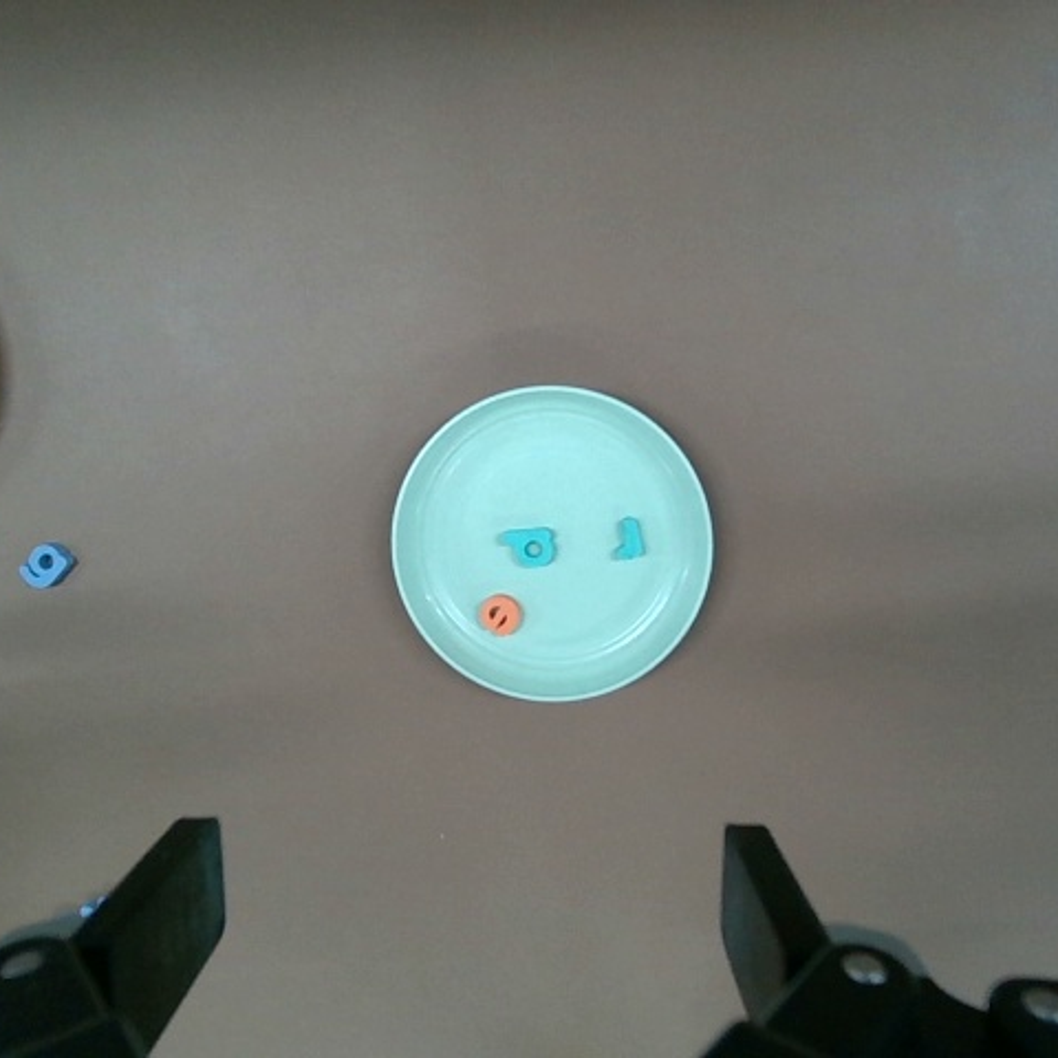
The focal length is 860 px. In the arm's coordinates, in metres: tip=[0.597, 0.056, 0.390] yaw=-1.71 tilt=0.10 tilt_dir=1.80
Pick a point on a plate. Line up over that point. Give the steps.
Plate: pixel (554, 501)
Spot straight below the gripper: (569, 534)
Offset right in the picture ~ -0.010 m
Offset up in the picture ~ 0.021 m
Picture right, in the arm's axes = (cos(yaw), sin(yaw)) = (cos(-1.71), sin(-1.71)) = (-0.139, -0.990)
Picture up, in the arm's axes = (-sin(yaw), cos(yaw)) = (0.990, -0.139)
Move = offset right * picture right + offset up * picture up = -0.010 * (-0.139, -0.990) + 0.021 * (0.990, -0.139) = (0.022, 0.007) m
Target = tip + move = (0.597, 0.056) + (0.022, 0.007) = (0.619, 0.063) m
Length of the move = sqrt(0.022**2 + 0.007**2) = 0.023 m
Lined up before the move (within 0.02 m)? 0.023 >= 0.02, so no
